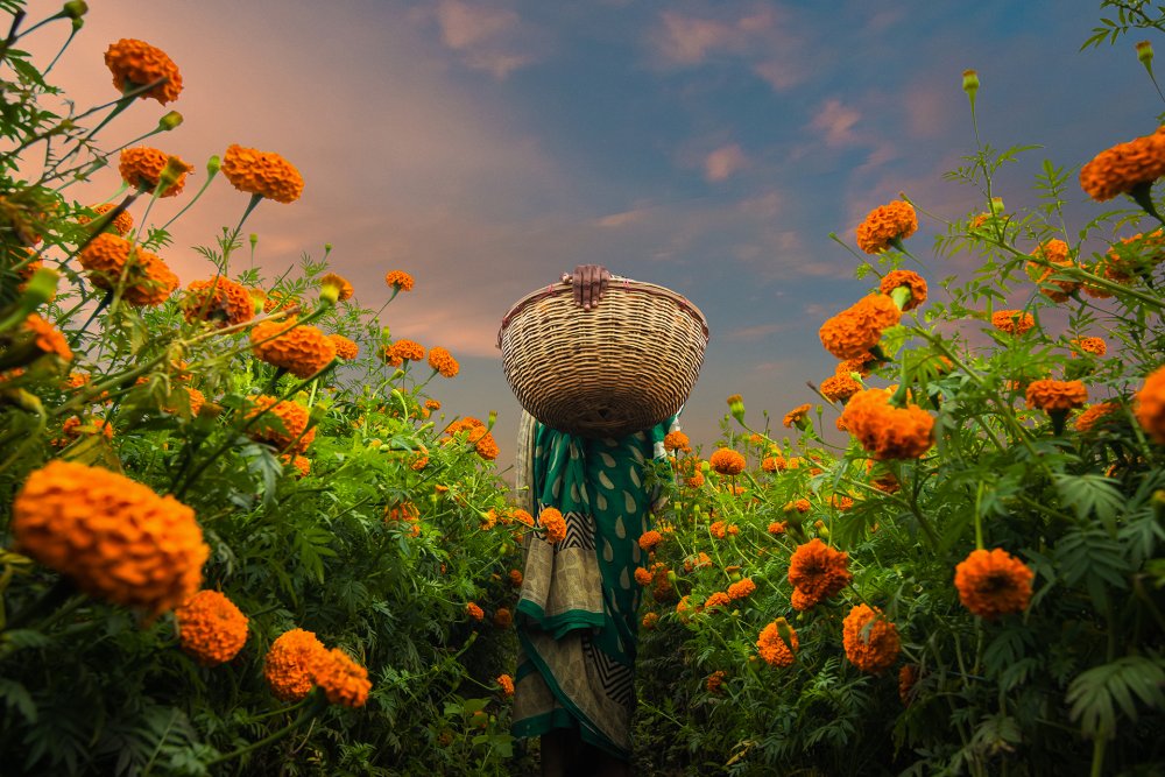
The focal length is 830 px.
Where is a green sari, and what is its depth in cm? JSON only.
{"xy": [581, 584], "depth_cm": 254.6}
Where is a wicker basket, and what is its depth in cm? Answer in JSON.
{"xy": [602, 358], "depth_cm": 235.4}
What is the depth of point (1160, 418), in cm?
92.0
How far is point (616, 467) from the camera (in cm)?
273.4
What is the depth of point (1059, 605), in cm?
117.6
